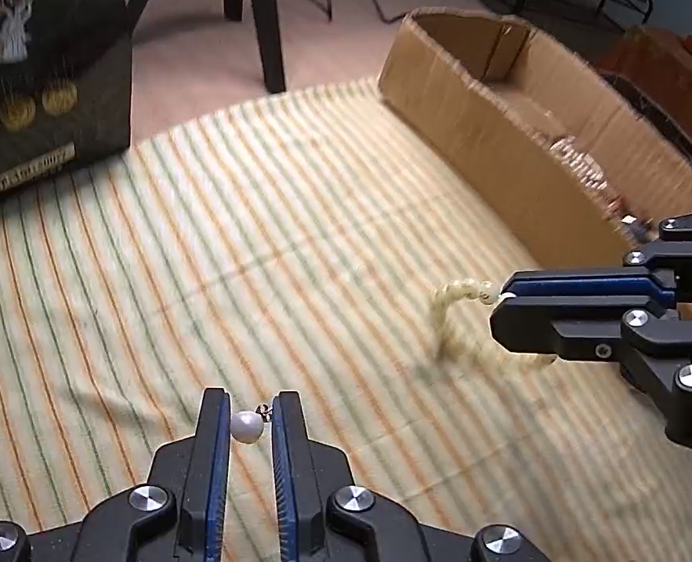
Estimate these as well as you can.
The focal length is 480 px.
What's nearer the camera in this picture, the spot at pixel column 294, row 488 or the spot at pixel column 78, row 410?
=> From the camera's viewpoint, the closer of the spot at pixel column 294, row 488 and the spot at pixel column 78, row 410 is the spot at pixel column 294, row 488.
What's nearer the camera in this picture, the spot at pixel column 430, row 274 or the spot at pixel column 324, row 553?
=> From the camera's viewpoint, the closer of the spot at pixel column 430, row 274 and the spot at pixel column 324, row 553 is the spot at pixel column 324, row 553.
What's nearer the camera in this picture, the spot at pixel column 371, row 38 or the spot at pixel column 117, row 131?
=> From the camera's viewpoint, the closer of the spot at pixel column 371, row 38 and the spot at pixel column 117, row 131 is the spot at pixel column 117, row 131.
distance camera the spot at pixel column 135, row 332
=> In camera coordinates, the spot at pixel column 135, row 332 has a depth of 6.7 inches.
What's the straight distance from the spot at pixel column 324, row 553 over to the spot at pixel column 371, row 38?
=> The distance separating the spot at pixel column 324, row 553 and the spot at pixel column 371, row 38 is roughly 16.0 inches.
